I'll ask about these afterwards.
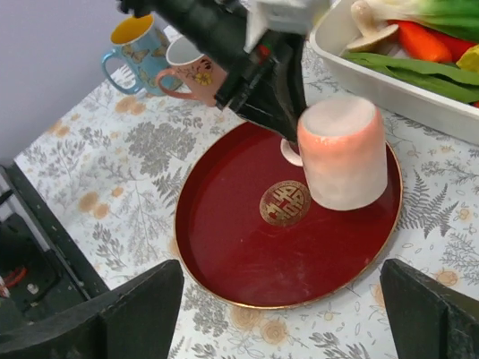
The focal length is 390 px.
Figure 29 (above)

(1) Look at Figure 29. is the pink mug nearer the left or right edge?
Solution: Right.
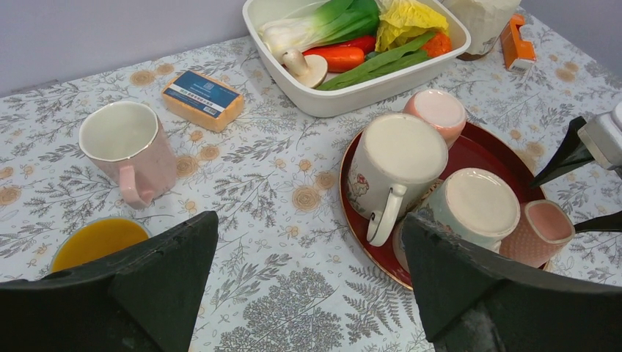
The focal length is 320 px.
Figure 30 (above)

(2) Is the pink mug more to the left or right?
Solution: Left.
